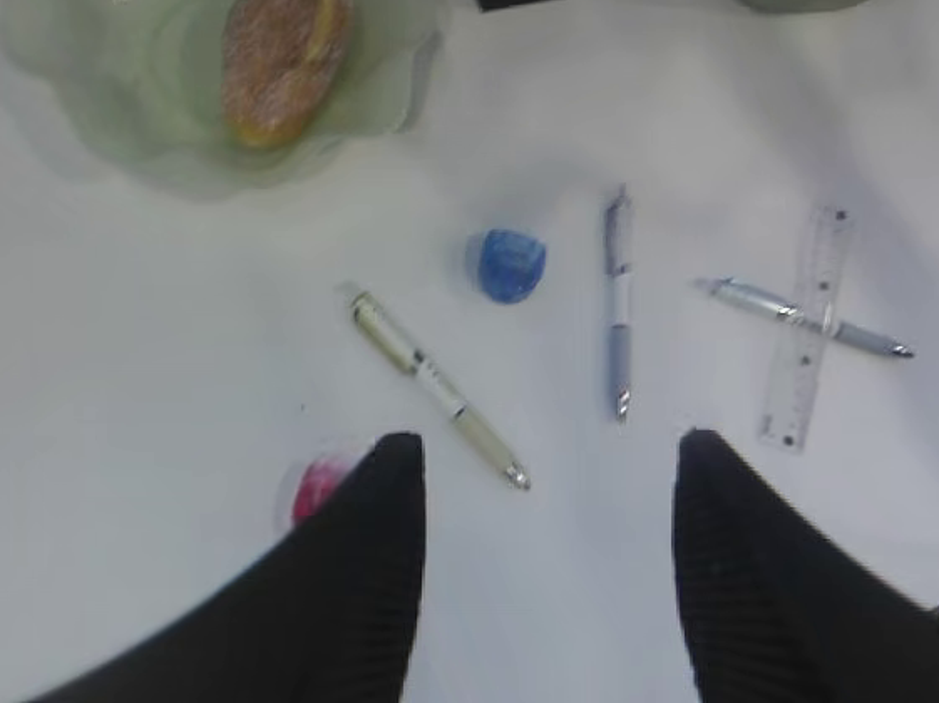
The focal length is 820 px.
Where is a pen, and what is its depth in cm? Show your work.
Position in the image: (385, 333)
Endpoints: (355, 300), (528, 487)
Size in pixels = √((528 − 355)² + (487 − 300)²) = 255 px
Real size ≈ 13.7 cm
Depth = focal length × real size / size in pixels = 820 × 13.7 / 255 = 44.1 cm
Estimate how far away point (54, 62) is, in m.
0.42
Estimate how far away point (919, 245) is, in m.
0.56
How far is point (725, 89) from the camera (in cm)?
57.1
